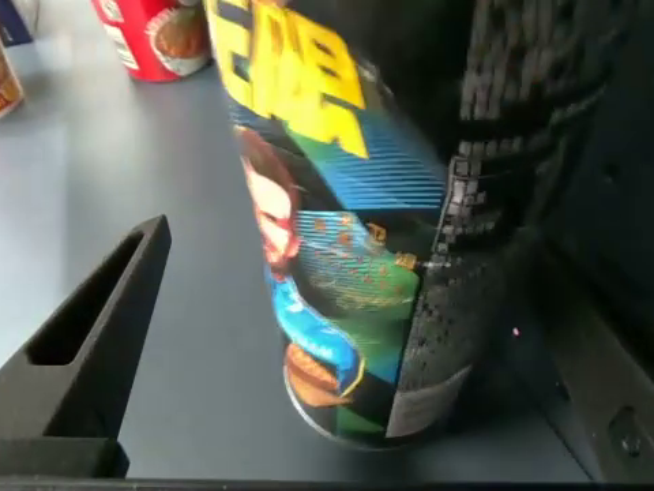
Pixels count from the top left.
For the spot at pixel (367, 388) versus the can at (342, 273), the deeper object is the spot at pixel (367, 388).
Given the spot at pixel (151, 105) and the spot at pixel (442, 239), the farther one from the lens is the spot at pixel (151, 105).
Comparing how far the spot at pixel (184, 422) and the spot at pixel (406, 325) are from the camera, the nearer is the spot at pixel (406, 325).
